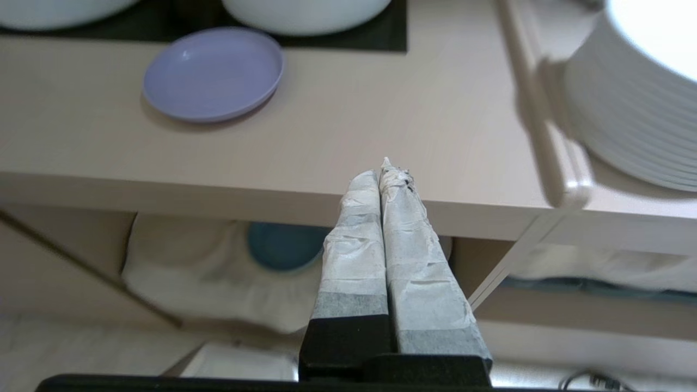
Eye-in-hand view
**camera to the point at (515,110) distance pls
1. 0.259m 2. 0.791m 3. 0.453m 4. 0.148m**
3.

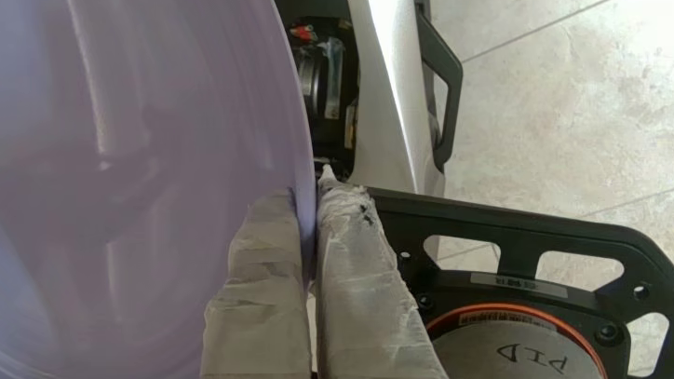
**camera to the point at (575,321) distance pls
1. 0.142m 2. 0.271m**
2.

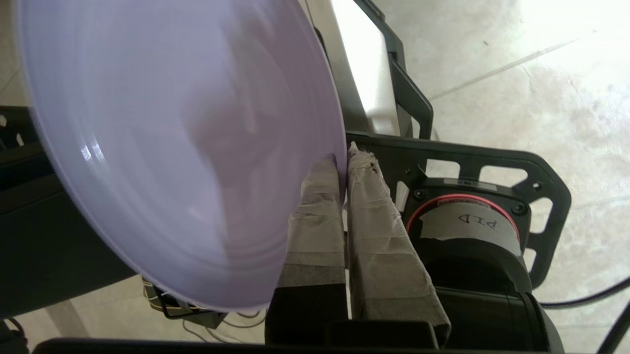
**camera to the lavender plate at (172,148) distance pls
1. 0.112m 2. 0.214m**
2.

